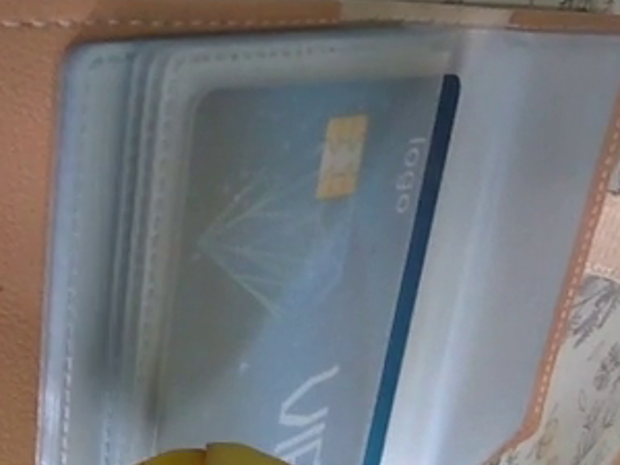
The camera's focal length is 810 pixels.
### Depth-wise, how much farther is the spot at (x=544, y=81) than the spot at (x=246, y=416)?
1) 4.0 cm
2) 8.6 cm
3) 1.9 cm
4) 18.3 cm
1)

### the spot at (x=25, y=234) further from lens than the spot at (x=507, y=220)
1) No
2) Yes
1)

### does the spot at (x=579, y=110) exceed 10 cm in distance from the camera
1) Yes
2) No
1)

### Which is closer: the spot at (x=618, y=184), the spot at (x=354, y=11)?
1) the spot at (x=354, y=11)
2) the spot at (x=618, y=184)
1)

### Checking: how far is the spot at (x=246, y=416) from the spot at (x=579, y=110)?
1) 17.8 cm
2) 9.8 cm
2)

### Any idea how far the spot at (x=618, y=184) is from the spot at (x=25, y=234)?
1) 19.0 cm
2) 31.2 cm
1)

